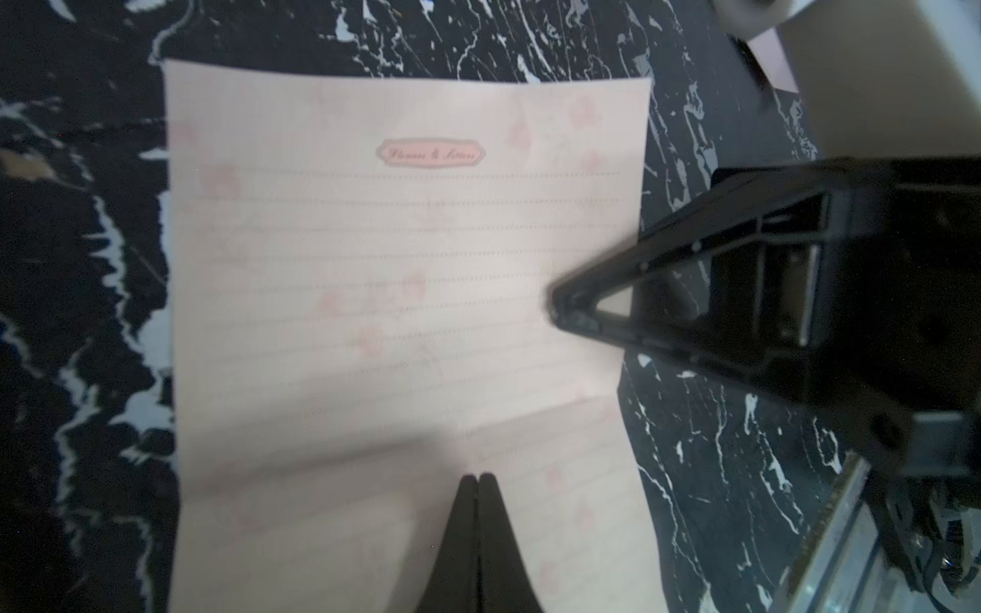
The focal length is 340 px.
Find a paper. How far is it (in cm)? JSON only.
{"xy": [386, 211], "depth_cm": 10.7}
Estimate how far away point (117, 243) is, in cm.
8.1
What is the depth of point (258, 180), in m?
0.095
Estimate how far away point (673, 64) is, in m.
0.193
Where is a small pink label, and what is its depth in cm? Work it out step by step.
Location: (403, 151)
Opposite edges: (376, 153), (484, 153)
Size in the image = 484 - 376 = 108 px
Real size ~ 3.8 cm
Distance = focal length * real size / size in the image = 340 * 3.8 / 108 = 12.0 cm
